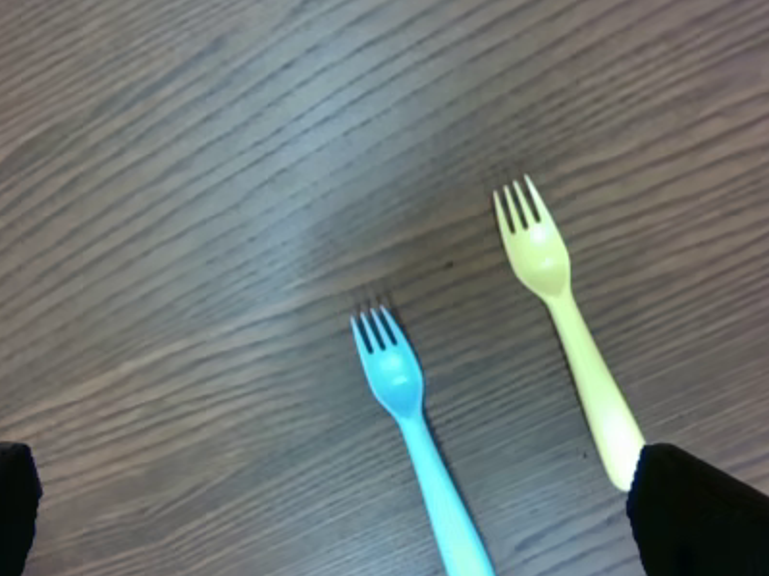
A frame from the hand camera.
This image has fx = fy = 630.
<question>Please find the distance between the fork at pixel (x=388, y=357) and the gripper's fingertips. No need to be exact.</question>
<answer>approx. 203 mm</answer>
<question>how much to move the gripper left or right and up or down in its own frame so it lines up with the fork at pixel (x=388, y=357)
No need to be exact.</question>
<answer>right 29 mm / down 96 mm</answer>
